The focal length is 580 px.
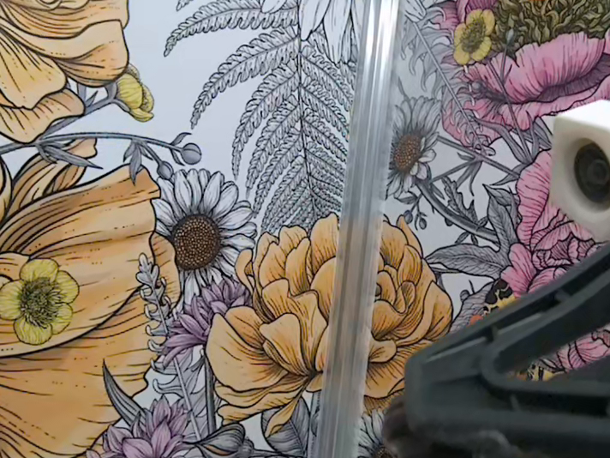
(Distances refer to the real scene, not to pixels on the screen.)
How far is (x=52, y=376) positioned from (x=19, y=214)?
13.4cm

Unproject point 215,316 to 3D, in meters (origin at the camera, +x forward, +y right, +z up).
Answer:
(0.658, -0.088, -0.087)

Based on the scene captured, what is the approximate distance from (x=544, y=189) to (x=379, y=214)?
233mm

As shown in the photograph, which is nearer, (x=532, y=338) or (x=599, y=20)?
(x=532, y=338)

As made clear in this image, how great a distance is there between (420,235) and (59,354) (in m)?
0.381

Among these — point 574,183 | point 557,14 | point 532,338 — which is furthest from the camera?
point 557,14

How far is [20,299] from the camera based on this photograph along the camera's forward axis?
0.541 m

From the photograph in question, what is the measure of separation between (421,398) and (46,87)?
1.694ft

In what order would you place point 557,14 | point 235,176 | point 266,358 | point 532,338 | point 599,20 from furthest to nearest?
point 266,358 → point 235,176 → point 557,14 → point 599,20 → point 532,338

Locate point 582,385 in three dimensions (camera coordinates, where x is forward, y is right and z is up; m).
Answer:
(0.081, 0.042, -0.022)

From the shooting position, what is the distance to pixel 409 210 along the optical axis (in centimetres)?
70.9

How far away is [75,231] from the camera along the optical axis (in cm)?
56.3

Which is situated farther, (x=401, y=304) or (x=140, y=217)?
(x=401, y=304)

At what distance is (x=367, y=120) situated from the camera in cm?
74.5

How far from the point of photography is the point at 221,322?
662 millimetres

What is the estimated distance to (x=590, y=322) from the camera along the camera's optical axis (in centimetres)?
9.8

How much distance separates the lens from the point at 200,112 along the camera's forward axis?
2.044 ft

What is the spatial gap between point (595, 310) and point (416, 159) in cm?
62.1

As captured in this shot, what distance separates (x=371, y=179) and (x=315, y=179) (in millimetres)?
75

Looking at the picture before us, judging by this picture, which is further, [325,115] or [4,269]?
[325,115]

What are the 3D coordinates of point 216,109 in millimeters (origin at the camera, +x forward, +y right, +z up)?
(632, -85, 116)

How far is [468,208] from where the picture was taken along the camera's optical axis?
2.110ft

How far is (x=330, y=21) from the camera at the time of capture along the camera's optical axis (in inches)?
27.94
